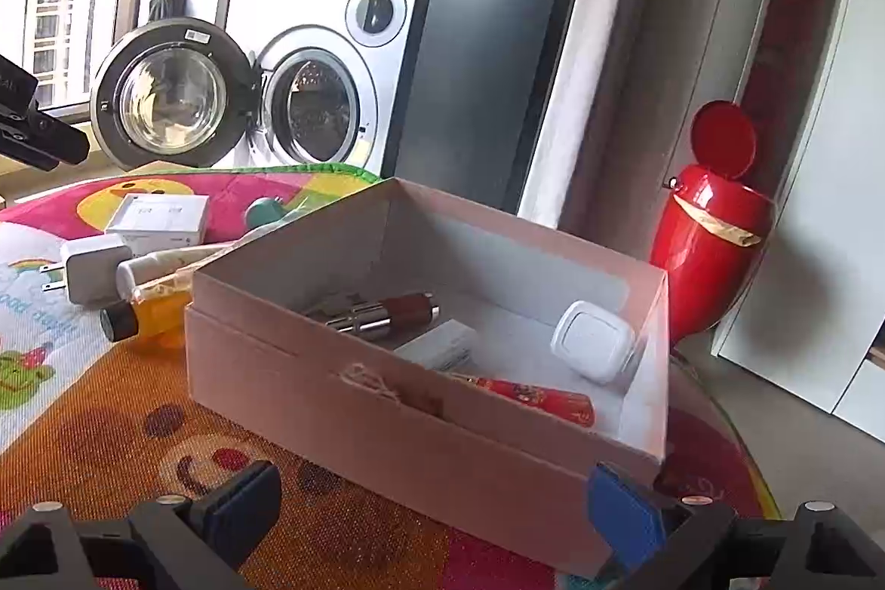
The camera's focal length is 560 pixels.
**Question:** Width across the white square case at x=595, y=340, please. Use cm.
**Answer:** ~4.9 centimeters

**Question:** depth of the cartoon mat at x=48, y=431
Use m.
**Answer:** ~0.205 meters

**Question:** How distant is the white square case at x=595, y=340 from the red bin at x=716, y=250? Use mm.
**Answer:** ~911 millimeters

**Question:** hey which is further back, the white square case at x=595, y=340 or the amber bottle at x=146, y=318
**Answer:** the white square case

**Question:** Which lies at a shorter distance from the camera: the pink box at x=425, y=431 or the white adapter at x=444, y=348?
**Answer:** the pink box

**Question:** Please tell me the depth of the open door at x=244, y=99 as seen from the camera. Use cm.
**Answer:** ~149.6 centimeters

